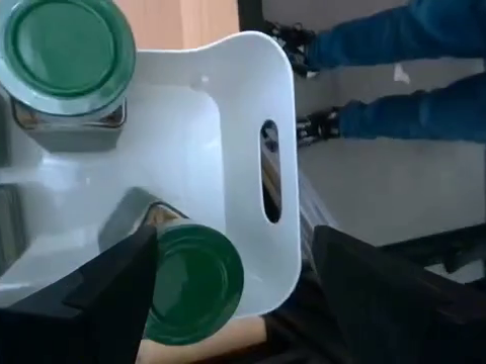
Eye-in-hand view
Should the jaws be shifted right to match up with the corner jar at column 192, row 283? no
